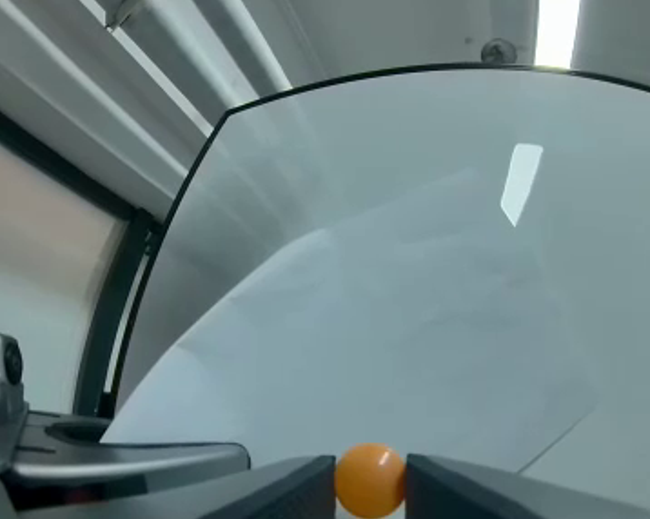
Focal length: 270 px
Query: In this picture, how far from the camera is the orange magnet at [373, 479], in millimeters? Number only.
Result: 89
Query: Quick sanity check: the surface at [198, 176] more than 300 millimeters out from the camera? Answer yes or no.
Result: yes
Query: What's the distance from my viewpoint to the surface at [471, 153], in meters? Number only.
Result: 0.282
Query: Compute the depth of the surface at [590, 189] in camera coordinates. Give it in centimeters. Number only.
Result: 20.5
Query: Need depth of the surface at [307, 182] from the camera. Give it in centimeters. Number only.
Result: 35.5
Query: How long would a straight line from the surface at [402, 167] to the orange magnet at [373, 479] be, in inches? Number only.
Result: 11.9
